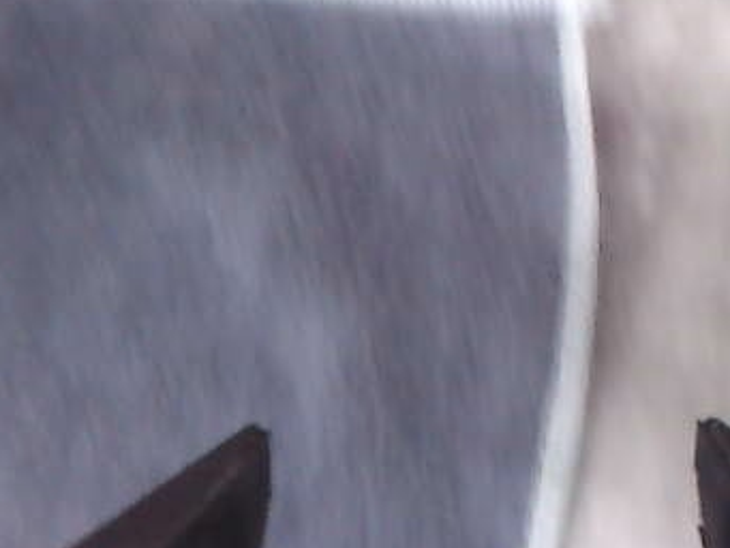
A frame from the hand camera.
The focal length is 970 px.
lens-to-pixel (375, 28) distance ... 8 inches.
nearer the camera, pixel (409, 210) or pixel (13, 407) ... Pixel (409, 210).
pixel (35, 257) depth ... 11 inches.
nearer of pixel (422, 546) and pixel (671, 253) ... Pixel (671, 253).
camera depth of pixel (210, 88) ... 9 inches.
